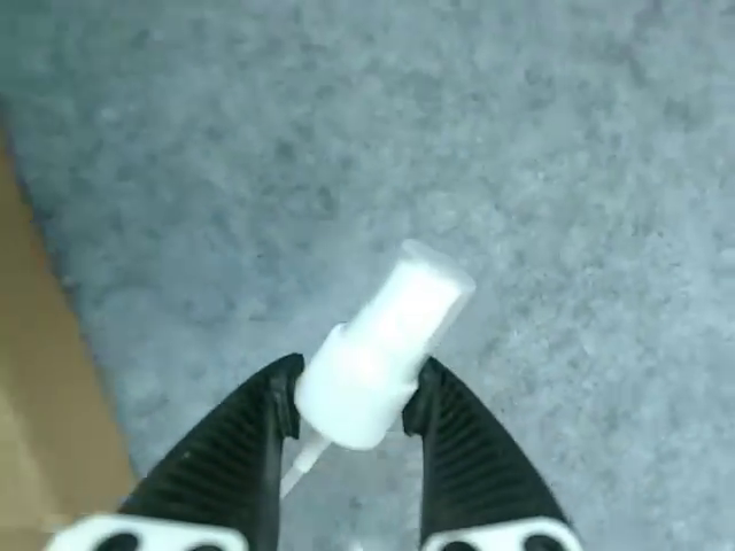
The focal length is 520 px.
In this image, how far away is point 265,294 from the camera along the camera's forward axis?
163 millimetres

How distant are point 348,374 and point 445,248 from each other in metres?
0.061

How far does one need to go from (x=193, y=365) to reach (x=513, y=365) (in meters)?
0.103

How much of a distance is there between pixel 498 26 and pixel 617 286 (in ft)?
0.274

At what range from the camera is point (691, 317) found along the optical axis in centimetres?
16.0

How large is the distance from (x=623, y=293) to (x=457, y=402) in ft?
0.260

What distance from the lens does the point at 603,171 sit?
15.1cm

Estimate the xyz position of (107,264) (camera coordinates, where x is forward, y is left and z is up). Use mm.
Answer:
(162, 86, 4)

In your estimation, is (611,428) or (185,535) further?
(611,428)

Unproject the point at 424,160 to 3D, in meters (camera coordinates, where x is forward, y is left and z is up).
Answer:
(0.152, -0.013, 0.034)

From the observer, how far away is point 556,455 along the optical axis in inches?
6.76

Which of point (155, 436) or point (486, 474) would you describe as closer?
point (486, 474)

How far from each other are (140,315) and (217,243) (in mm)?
35

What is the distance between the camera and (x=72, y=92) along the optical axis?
5.98 inches

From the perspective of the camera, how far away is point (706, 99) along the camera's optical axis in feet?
0.478

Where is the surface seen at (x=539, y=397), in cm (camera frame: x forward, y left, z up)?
(16.7, -5.1, -3.9)

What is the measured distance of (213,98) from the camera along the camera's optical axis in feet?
0.494

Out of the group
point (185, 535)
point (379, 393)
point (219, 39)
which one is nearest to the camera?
point (185, 535)

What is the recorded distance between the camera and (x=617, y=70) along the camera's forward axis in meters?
0.145

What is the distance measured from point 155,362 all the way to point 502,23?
0.482ft

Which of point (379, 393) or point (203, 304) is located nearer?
point (379, 393)

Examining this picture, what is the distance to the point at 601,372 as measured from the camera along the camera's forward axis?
0.541ft

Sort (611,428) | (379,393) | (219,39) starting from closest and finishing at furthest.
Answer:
(379,393), (219,39), (611,428)
